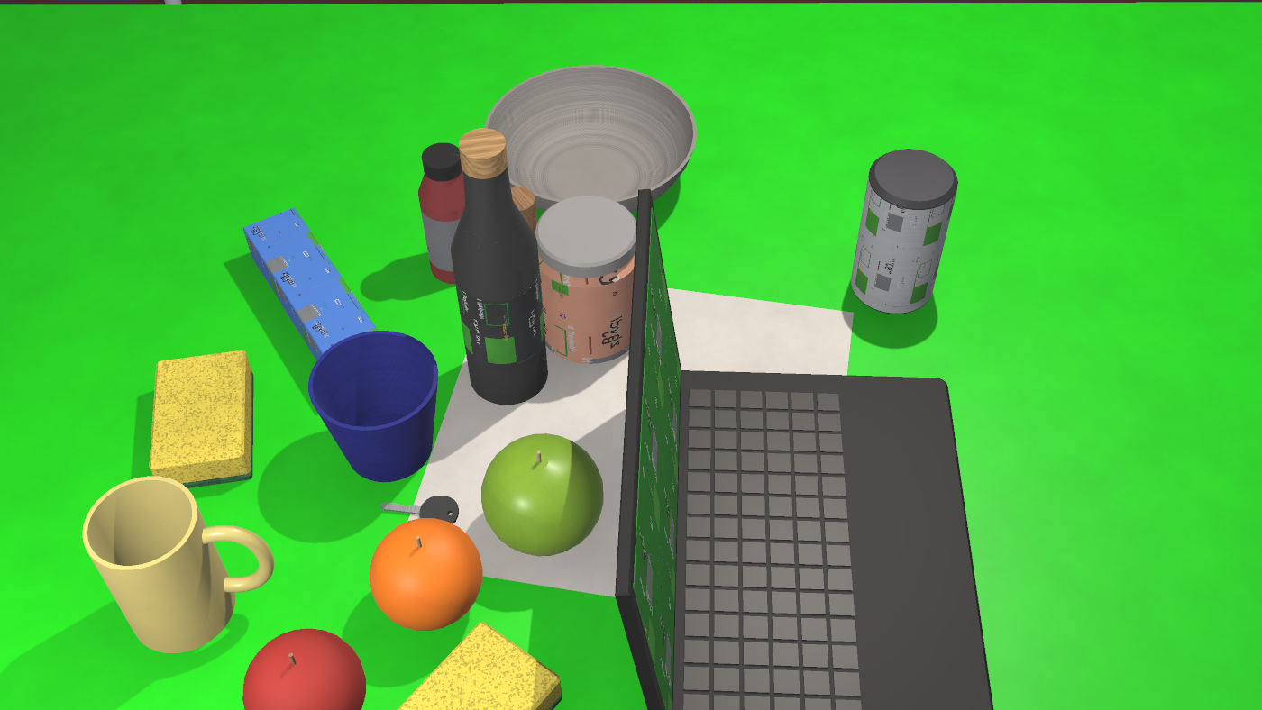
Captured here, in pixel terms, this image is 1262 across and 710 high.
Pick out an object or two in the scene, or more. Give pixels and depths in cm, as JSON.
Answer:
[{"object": "cup", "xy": [377, 396], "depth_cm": 99.4}, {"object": "sponge", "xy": [203, 420], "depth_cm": 97.0}]

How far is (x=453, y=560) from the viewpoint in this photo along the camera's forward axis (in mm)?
855

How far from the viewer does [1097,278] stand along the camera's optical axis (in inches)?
43.25

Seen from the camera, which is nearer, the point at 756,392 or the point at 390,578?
the point at 390,578

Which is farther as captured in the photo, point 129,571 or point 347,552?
point 347,552

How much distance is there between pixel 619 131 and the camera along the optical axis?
120.4 cm

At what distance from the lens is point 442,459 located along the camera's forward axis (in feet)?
3.226

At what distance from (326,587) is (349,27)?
636 millimetres

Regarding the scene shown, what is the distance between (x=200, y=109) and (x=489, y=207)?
19.37 inches

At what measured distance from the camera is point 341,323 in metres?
1.023

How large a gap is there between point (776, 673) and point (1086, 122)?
0.643 metres

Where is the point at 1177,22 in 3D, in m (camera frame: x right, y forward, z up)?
(0.538, 1.324, 0.327)

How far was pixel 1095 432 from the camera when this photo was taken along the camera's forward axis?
39.23 inches

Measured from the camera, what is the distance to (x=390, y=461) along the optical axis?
945 millimetres

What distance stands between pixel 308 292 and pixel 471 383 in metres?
0.148

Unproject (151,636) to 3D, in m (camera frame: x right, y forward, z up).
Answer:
(-0.309, 0.868, -0.182)

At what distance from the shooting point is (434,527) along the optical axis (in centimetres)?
86.9

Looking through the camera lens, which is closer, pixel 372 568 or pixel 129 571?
pixel 129 571
